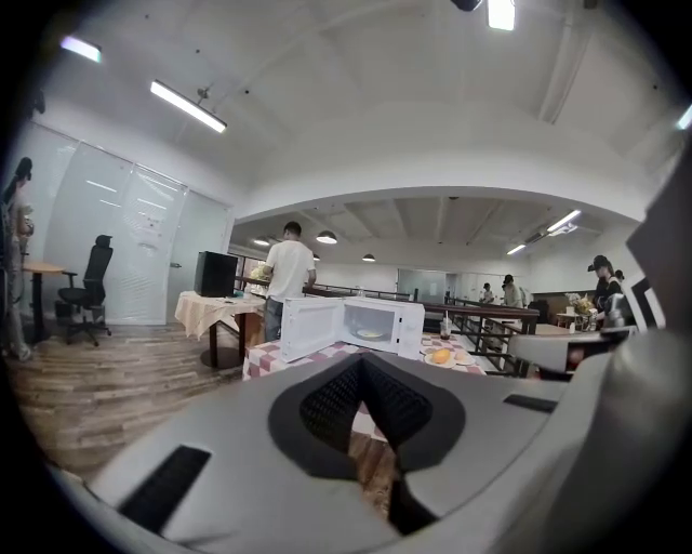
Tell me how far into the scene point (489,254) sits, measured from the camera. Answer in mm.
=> 4096 millimetres
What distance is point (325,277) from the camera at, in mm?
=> 5281 millimetres
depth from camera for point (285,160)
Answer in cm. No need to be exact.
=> 237 centimetres
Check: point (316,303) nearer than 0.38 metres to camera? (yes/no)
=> no
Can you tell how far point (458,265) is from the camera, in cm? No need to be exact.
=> 446 centimetres
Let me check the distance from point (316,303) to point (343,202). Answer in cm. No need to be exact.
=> 168 centimetres
